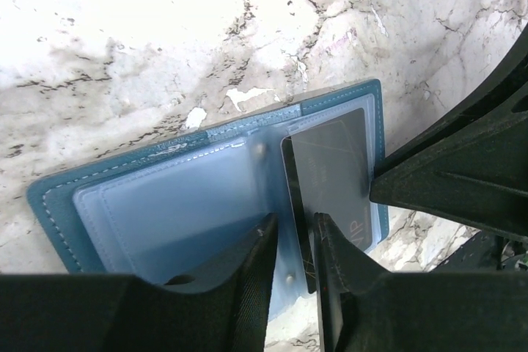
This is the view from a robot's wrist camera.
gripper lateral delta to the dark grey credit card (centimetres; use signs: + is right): +1.4
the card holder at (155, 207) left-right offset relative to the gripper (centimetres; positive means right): -5.0
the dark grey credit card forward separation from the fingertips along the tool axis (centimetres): 2.9
